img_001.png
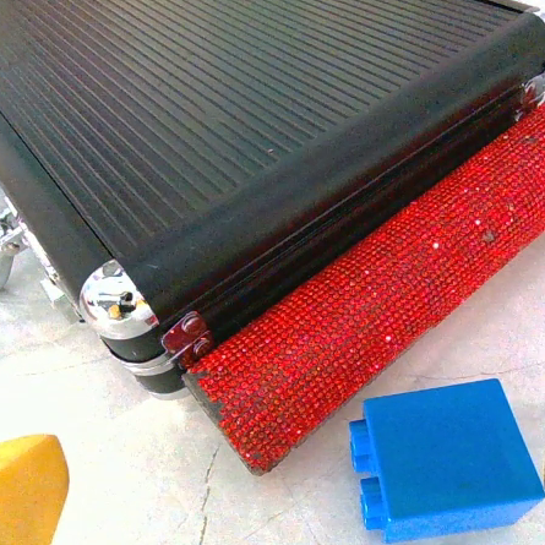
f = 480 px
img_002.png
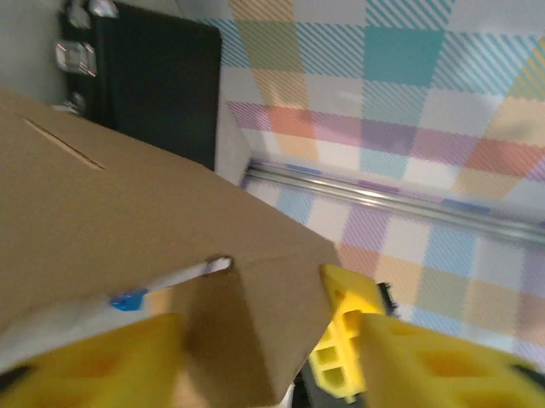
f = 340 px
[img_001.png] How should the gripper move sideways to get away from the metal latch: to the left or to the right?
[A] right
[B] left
A
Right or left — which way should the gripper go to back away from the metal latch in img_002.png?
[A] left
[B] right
B
